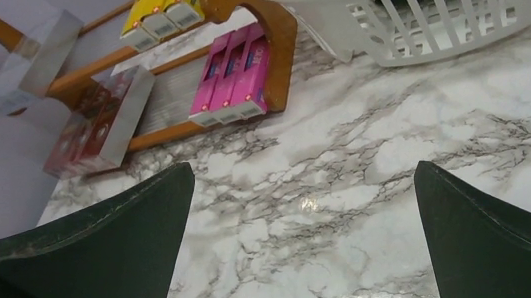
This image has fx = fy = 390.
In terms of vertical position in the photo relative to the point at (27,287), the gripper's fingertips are further up.
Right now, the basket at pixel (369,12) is 0.270 m from the gripper tips.
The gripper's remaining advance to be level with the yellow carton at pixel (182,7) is 0.295 m.
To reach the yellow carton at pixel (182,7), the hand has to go left.
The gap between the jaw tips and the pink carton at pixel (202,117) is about 0.426 m.
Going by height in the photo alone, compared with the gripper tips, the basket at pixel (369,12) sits higher.
